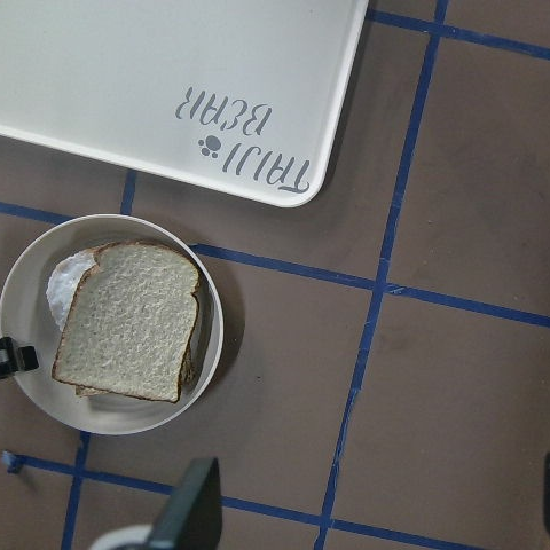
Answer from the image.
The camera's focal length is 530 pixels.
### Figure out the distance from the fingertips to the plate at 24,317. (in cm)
Roughly 44.1 cm.

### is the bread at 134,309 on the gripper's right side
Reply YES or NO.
NO.

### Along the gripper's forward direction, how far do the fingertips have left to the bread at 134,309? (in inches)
Roughly 12.4 in.

